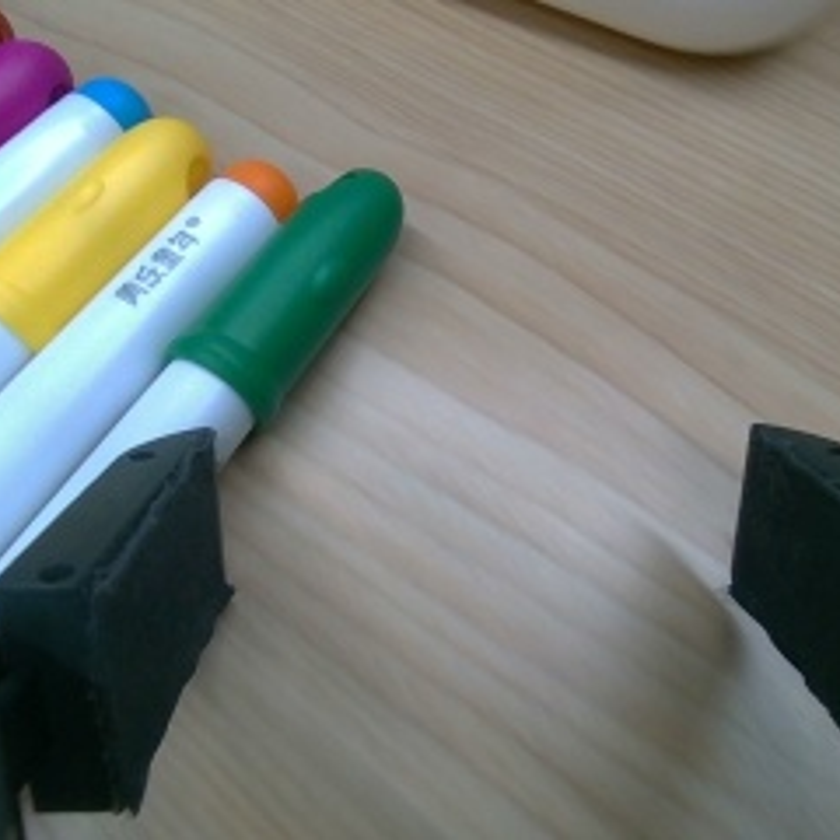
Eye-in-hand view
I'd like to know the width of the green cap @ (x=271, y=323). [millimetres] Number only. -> 16
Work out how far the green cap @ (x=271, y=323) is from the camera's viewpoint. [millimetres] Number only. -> 109
